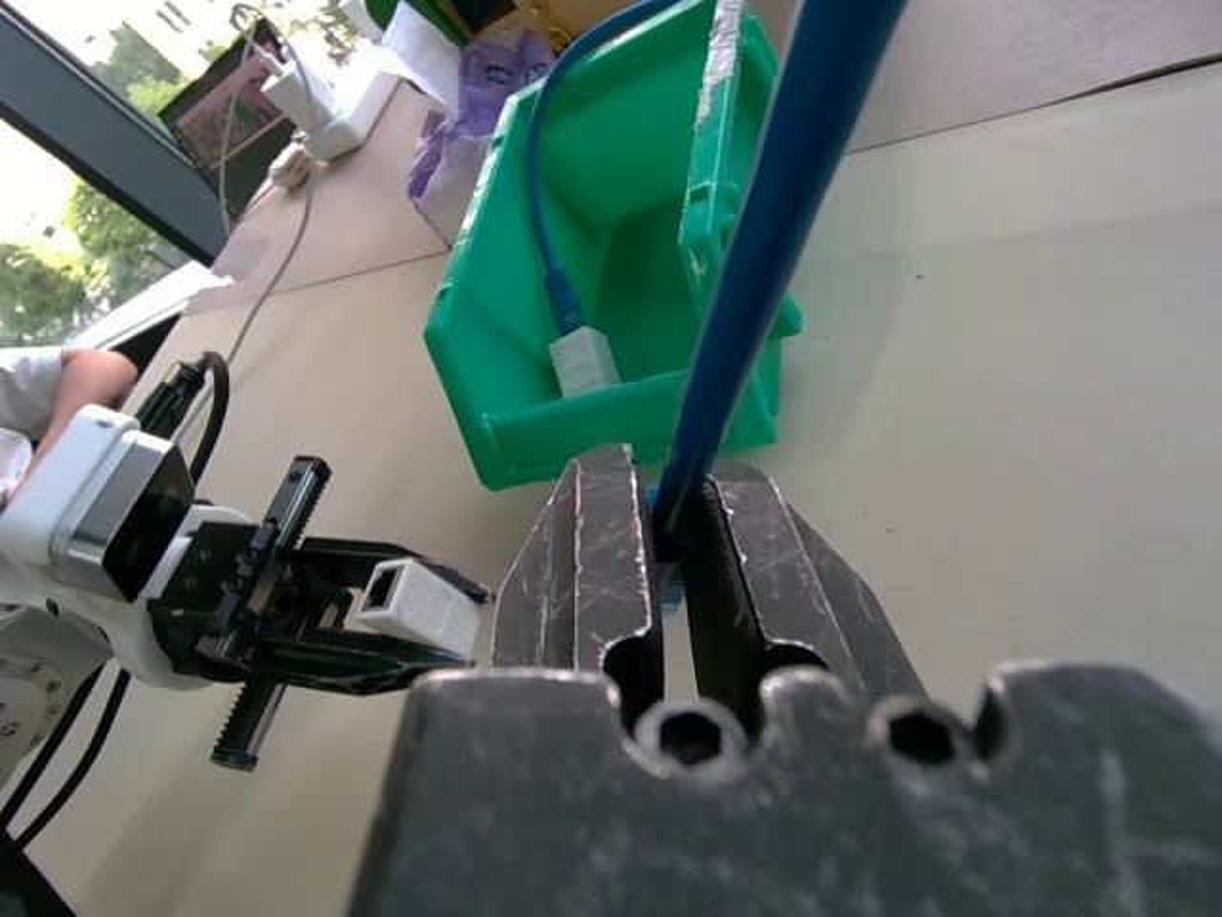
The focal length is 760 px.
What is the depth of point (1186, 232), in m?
0.21
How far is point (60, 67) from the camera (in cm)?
94.2
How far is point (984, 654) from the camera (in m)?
0.19
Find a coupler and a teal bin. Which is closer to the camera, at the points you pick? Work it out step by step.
Coupler: pixel (411, 598), depth ≈ 22.7 cm
Teal bin: pixel (631, 411), depth ≈ 25.4 cm
Comparison: 22.7 < 25.4
Closer: coupler
